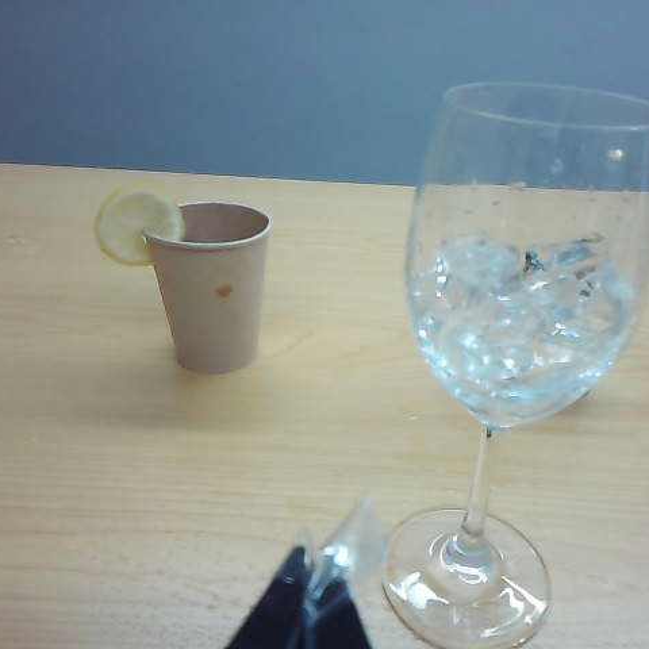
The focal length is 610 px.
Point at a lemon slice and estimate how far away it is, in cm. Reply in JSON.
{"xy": [135, 210], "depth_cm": 35.0}
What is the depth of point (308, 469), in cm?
32.7
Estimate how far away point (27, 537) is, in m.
0.279
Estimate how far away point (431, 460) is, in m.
0.339
